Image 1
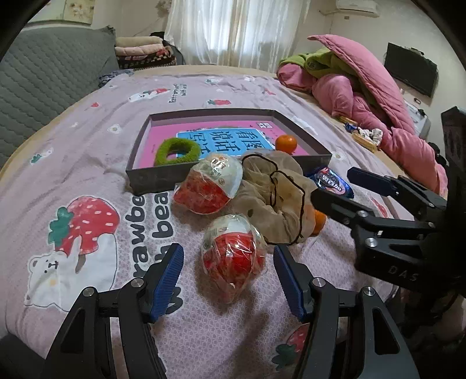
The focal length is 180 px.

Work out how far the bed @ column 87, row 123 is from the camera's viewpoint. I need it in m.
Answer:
0.345 meters
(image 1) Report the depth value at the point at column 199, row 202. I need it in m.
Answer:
0.174 meters
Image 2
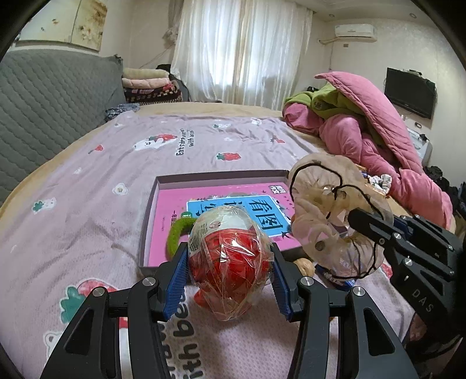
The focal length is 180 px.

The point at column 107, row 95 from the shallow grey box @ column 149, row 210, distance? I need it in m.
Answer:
1.340 meters
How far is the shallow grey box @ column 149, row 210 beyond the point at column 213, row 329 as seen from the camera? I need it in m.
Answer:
0.115 meters
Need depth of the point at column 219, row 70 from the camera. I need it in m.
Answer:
2.204 meters
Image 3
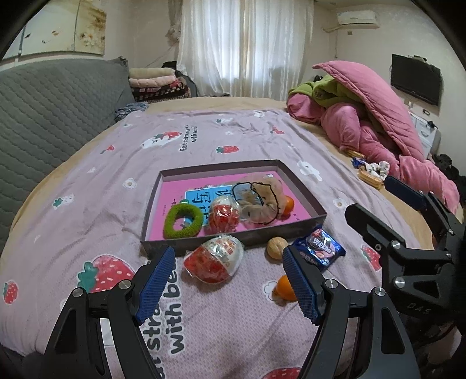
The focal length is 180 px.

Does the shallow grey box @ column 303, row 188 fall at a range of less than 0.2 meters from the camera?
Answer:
no
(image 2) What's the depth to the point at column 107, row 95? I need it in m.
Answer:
0.957 meters
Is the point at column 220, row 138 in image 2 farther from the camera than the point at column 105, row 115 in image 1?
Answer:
yes
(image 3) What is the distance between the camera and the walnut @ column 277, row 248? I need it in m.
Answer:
0.245 meters
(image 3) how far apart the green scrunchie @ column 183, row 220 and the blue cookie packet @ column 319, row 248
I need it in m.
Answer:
0.233 meters
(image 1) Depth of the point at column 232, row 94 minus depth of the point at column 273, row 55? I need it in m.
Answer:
-1.619 meters
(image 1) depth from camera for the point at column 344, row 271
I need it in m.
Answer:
0.158 meters
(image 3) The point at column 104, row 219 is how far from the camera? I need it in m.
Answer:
0.304 meters
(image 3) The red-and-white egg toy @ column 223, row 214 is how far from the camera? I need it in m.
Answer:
0.258 meters
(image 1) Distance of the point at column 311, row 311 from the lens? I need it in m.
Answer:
0.060 meters
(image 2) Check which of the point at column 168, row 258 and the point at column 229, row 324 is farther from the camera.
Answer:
the point at column 168, row 258
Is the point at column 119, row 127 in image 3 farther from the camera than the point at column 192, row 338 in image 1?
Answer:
yes
